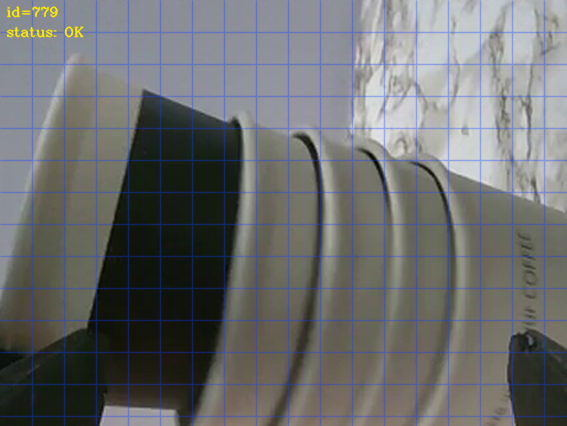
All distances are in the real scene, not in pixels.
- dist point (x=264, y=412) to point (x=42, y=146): 3.0 inches.
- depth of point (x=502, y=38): 14.5 inches.
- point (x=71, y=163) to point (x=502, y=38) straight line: 11.1 inches.
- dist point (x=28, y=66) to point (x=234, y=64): 5.6 inches.
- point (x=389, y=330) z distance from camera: 6.3 inches.
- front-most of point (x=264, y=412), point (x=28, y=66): Point (x=264, y=412).
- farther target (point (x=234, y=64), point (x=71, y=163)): Point (x=234, y=64).
